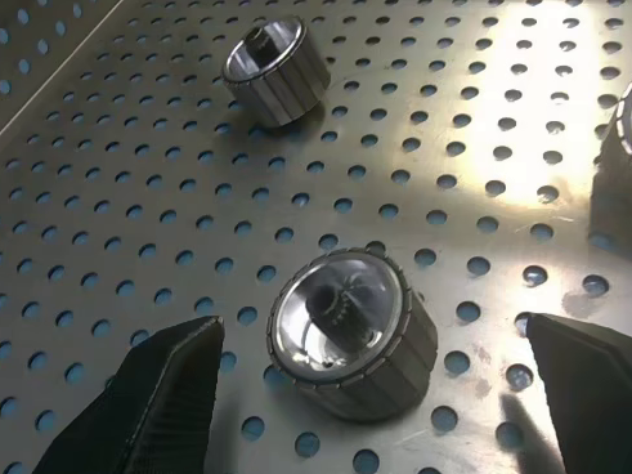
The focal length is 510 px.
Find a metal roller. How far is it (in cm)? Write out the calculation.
Pixel: (276, 72)
Edges: (245, 35), (315, 105)
Size in pixels = sqrt((315 - 245)^2 + (105 - 35)^2) = 99 px
Real size: about 3.5 cm
Distance from the camera = focal length * real size / size in pixels = 510 * 3.5 / 99 = 18.0 cm
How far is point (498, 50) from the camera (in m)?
0.189
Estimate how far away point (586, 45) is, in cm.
18.1
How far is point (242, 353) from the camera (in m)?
0.138
